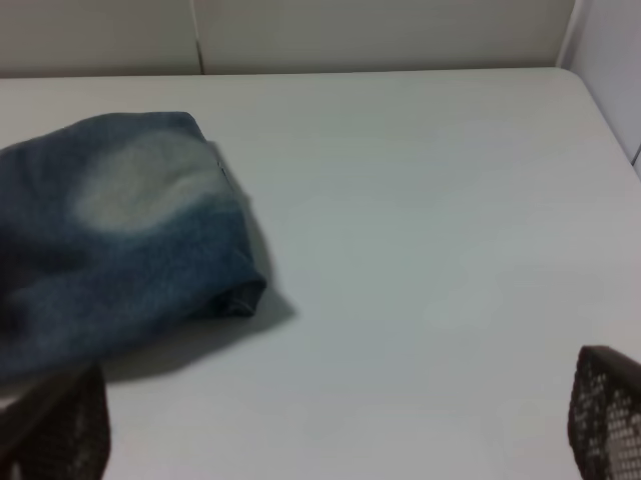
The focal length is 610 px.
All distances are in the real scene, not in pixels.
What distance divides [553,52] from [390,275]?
0.39 m

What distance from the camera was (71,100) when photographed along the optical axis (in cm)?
62.3

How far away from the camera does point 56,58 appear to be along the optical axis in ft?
2.20

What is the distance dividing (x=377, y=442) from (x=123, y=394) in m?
0.17

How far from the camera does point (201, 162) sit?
0.51 meters

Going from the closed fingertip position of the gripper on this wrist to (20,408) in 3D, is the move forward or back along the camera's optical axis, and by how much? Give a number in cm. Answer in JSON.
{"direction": "back", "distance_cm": 2.3}

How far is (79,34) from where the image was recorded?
652 mm

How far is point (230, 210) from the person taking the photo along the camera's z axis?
467mm

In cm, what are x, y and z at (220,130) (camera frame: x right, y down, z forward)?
(-10.0, -10.9, 59.4)

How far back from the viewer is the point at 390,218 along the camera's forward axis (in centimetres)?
51.6

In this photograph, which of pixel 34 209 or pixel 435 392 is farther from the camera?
pixel 34 209

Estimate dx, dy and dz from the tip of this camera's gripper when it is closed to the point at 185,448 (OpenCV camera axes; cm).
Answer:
(-8.7, 9.8, 26.0)

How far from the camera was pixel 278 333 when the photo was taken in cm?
43.7

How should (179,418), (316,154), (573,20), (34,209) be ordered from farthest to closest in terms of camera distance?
(573,20) > (316,154) > (34,209) > (179,418)

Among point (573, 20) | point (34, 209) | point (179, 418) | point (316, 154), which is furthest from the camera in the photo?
point (573, 20)

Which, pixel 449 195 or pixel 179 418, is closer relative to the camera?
pixel 179 418

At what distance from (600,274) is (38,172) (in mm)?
452

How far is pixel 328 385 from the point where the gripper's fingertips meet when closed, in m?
0.30

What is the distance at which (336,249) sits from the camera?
492mm

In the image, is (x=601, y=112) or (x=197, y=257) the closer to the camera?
(x=197, y=257)

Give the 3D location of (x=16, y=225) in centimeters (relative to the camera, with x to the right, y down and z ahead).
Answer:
(-22.8, -1.2, 45.8)

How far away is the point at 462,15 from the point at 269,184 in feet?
0.99

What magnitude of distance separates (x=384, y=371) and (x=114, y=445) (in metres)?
0.18

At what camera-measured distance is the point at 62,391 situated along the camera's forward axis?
0.353 feet

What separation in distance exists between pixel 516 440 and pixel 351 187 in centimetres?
25.3

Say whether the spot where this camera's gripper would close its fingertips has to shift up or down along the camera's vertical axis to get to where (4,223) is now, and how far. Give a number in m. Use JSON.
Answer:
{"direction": "up", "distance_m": 0.044}

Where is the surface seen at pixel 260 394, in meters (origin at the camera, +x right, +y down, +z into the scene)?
(-0.041, 0.101, 0.405)
